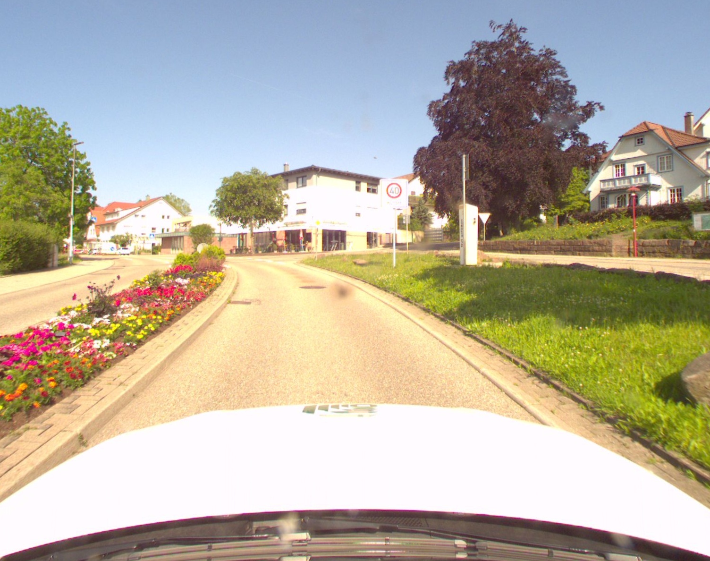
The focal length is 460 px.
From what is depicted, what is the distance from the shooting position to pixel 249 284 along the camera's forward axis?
1488 cm

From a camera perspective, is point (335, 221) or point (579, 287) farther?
point (335, 221)

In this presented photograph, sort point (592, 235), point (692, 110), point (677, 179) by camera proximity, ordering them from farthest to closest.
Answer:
1. point (692, 110)
2. point (677, 179)
3. point (592, 235)

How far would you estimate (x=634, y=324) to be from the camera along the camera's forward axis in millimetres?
5618

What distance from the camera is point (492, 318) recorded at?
22.6 ft

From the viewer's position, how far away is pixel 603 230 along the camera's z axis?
27243 millimetres

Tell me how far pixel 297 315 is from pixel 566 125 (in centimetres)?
3442

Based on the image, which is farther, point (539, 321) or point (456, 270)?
point (456, 270)

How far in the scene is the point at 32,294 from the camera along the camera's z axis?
12.8 m

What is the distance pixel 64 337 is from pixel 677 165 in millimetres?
45957

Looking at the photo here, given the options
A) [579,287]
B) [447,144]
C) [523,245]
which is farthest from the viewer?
[447,144]

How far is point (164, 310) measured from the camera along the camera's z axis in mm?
7873

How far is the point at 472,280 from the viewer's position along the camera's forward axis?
10.3 m

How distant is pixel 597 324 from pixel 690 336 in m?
0.98

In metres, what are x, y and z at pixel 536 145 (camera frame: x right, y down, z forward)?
(13.24, -9.80, 33.36)

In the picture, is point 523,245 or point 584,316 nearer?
point 584,316

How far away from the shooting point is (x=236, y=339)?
691cm

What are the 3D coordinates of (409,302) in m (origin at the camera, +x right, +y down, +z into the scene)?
(1.12, 0.44, 9.76)

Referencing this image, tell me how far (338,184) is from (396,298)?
40.7 metres

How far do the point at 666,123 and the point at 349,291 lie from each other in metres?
43.5

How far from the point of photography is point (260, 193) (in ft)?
135

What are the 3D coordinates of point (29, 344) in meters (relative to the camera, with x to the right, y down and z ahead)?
(-3.47, 0.67, 4.80)

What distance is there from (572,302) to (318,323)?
3998mm
